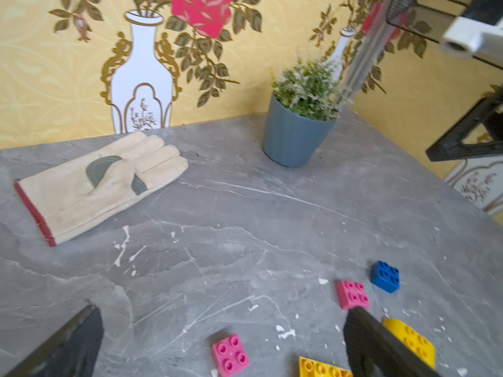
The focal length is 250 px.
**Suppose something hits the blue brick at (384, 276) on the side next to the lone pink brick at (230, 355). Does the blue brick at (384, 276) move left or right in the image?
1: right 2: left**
1: right

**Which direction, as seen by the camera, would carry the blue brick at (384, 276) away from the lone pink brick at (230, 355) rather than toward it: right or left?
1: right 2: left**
1: right

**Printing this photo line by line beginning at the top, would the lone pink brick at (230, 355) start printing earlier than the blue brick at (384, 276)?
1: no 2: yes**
1: no

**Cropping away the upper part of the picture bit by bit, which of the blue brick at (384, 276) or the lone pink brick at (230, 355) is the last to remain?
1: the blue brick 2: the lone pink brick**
2: the lone pink brick

